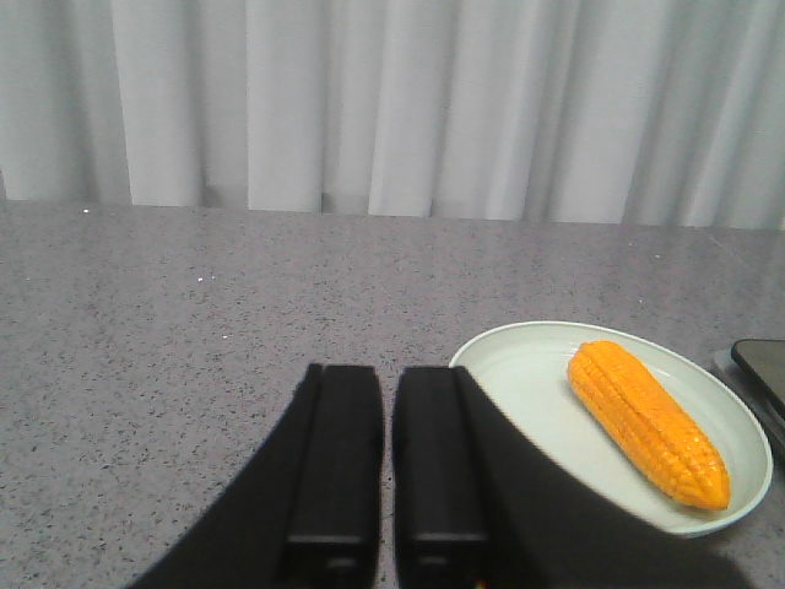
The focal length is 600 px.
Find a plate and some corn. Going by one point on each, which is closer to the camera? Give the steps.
Plate: pixel (516, 361), depth ≈ 45.9 cm
Corn: pixel (644, 420), depth ≈ 35.9 cm
Comparison: 35.9 < 45.9
Closer: corn
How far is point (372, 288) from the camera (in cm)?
56.8
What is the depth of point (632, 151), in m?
0.712
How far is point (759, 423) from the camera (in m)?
0.383
